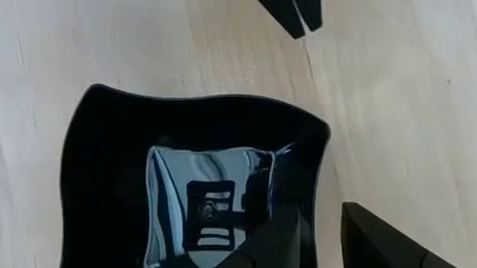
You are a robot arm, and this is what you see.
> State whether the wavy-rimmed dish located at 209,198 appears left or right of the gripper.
left
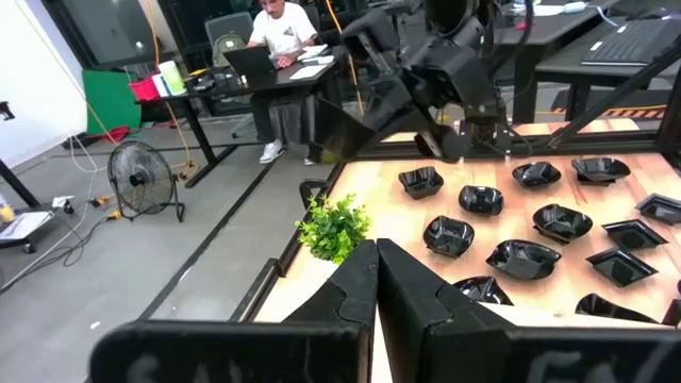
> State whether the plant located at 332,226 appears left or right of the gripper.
left
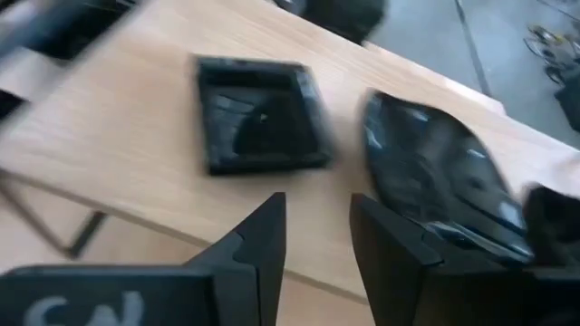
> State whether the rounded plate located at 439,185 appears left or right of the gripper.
right
